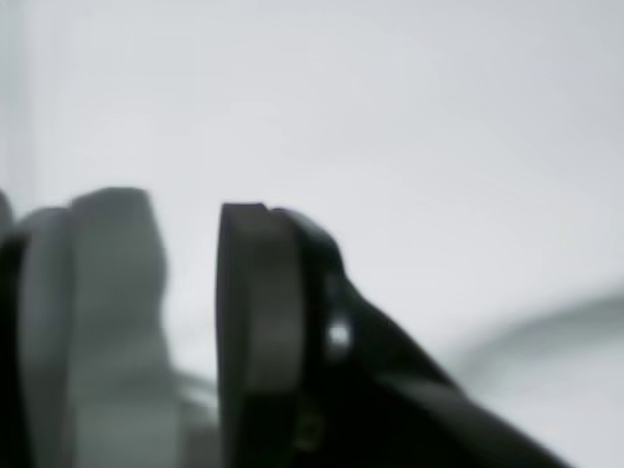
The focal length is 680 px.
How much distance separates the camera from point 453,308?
20.3 centimetres

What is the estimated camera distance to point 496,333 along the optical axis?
206 mm

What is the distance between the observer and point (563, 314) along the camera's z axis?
0.210 m

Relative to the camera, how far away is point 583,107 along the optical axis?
21.4cm

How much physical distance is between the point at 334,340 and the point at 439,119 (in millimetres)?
130

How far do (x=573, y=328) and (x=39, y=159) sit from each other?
6.24 inches

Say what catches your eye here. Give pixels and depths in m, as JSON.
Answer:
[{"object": "shirt", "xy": [474, 88], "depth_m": 0.208}]

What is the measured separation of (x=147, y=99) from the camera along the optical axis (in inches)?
7.32

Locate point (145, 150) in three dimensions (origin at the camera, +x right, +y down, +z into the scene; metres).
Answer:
(-0.046, -0.023, 0.185)

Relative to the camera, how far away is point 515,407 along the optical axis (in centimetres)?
20.5

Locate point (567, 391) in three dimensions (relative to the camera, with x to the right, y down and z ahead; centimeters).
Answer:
(7.1, 4.6, 20.9)

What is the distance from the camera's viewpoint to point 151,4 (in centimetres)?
18.8

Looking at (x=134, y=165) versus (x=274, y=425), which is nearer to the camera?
(x=274, y=425)

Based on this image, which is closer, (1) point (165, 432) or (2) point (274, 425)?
(2) point (274, 425)

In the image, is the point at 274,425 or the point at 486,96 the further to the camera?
the point at 486,96

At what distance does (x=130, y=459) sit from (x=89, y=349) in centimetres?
3.3

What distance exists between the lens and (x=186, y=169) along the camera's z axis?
0.615 feet

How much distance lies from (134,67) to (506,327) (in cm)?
12.8
